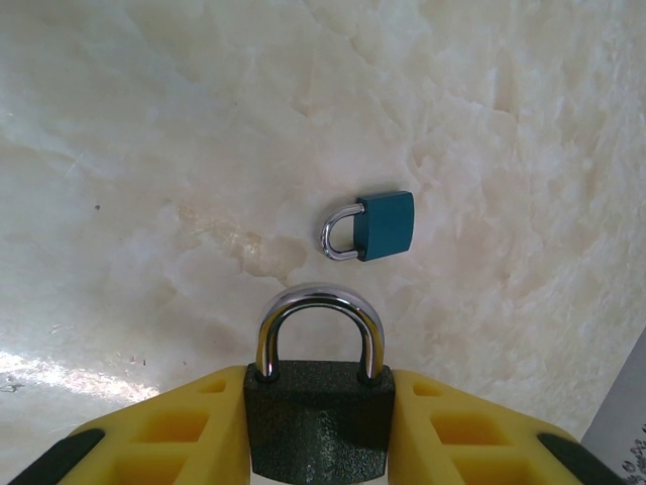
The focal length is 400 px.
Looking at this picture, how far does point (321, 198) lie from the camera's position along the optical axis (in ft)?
0.714

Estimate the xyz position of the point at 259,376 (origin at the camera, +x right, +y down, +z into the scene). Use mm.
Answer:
(-12, 28, 86)

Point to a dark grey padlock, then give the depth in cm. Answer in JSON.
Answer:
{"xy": [318, 419], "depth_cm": 8.3}

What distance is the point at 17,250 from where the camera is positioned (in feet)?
0.498

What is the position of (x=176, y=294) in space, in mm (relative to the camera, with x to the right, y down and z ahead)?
(-67, 23, 190)

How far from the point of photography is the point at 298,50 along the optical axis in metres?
0.188

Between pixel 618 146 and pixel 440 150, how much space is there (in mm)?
242

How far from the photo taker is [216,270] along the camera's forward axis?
198 millimetres

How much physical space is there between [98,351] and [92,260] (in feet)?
0.142

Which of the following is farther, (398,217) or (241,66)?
(398,217)

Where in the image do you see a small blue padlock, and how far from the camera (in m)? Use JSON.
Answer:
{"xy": [382, 224], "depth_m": 0.226}

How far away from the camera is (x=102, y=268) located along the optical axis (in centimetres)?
17.0

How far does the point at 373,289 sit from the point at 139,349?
0.465 ft

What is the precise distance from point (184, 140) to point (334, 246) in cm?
10.0

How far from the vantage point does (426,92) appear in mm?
235

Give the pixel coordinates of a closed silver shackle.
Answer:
(320, 313)

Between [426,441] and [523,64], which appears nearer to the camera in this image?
[426,441]

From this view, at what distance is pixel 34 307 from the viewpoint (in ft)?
0.526

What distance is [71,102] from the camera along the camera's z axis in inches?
5.83

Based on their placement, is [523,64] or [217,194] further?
[523,64]
